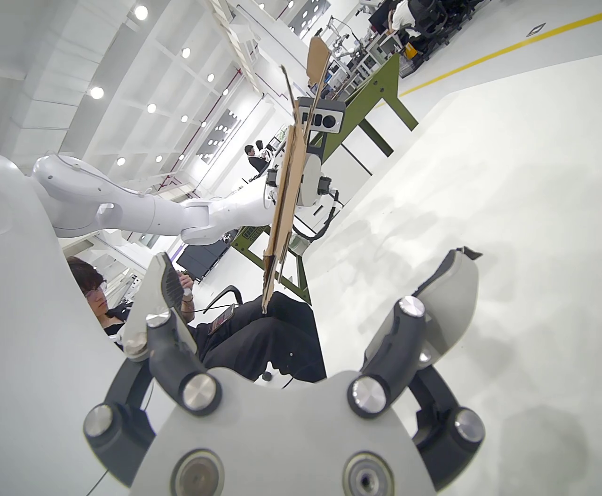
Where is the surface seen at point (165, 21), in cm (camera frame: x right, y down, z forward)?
(-206.0, -376.4, 358.4)

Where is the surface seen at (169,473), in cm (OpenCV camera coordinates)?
(-2.5, 4.9, 4.4)

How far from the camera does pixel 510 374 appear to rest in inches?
6.53

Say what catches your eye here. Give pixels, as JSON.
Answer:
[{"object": "carton", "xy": [287, 197]}]

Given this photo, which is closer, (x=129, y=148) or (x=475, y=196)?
(x=475, y=196)

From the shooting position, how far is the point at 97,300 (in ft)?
2.609

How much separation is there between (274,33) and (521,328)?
6.141 meters

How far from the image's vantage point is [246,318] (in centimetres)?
88.9

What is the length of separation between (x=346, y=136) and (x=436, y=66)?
3673 mm

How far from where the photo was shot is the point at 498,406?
0.526 ft

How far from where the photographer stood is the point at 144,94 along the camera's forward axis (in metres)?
4.408

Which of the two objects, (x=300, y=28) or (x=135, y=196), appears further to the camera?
(x=300, y=28)

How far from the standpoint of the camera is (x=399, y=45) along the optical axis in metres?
3.340

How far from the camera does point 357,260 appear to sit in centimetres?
45.7

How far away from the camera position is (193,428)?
0.052 meters

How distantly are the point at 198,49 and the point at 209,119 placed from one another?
153.9 cm

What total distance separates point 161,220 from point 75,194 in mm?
150

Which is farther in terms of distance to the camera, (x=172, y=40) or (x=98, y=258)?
(x=98, y=258)
